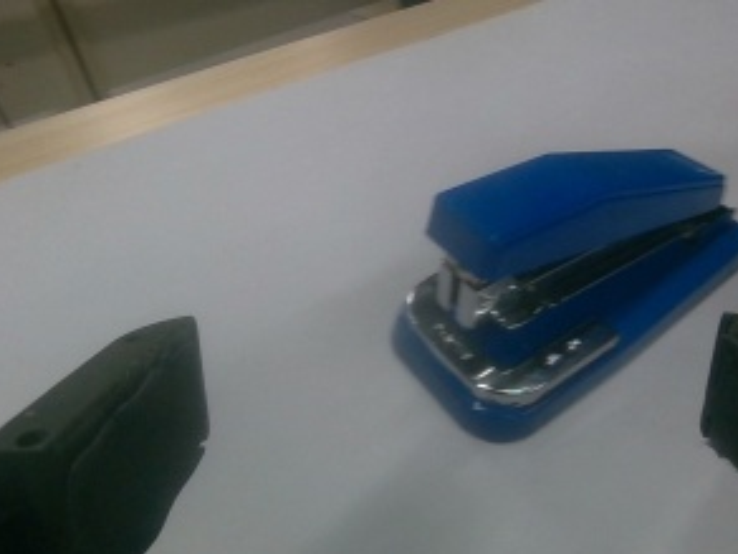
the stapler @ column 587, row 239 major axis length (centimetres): 11.5
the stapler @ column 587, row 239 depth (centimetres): 14.7
